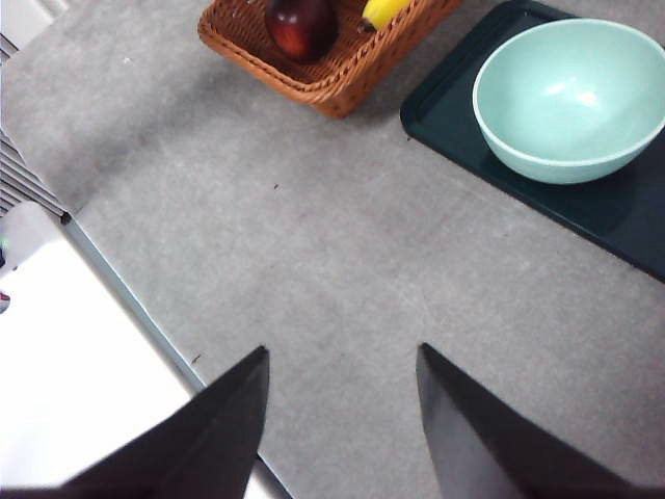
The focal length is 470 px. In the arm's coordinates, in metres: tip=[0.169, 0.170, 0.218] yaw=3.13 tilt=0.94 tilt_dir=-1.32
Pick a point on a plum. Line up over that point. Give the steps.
Plum: pixel (302, 23)
Spot straight below the gripper: (443, 451)
Offset right in the image ≈ -0.079 m
Offset up in the image ≈ 0.339 m
Image right, in the arm's axes = (cos(yaw), sin(yaw)) = (cos(3.13), sin(3.13)) = (-1.000, 0.012)
Image up, in the arm's axes = (-sin(yaw), cos(yaw)) = (-0.012, -1.000)
Move = offset right * image right + offset up * image up = -0.079 * (-1.000, 0.012) + 0.339 * (-0.012, -1.000) = (0.075, -0.340) m
Target = tip + move = (0.169, 0.170) + (0.075, -0.340) = (0.244, -0.170) m
Distance to move = sqrt(0.075^2 + (-0.340)^2) = 0.348 m
Already lined up (within 0.02 m)? 0.348 >= 0.02, so no
